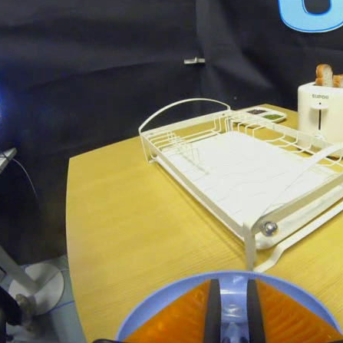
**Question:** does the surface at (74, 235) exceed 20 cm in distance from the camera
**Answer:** yes

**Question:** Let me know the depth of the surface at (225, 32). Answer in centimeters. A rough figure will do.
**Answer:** 95

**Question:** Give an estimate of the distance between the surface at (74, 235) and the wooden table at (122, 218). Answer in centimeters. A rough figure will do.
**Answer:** 9

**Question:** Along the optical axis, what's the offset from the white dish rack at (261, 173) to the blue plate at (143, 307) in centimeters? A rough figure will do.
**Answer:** -24

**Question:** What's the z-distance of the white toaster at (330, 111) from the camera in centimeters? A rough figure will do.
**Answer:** 39

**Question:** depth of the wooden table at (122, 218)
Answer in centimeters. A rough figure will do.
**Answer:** 42

